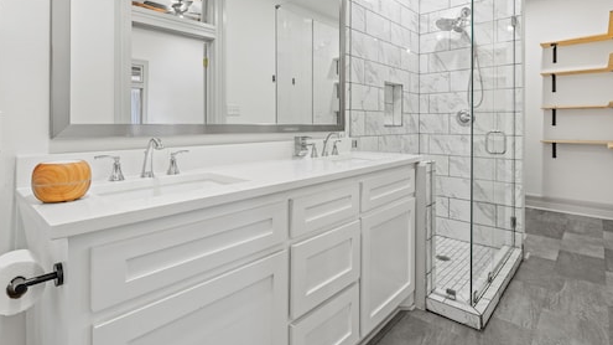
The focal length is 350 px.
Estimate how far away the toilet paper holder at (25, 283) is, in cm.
76.7
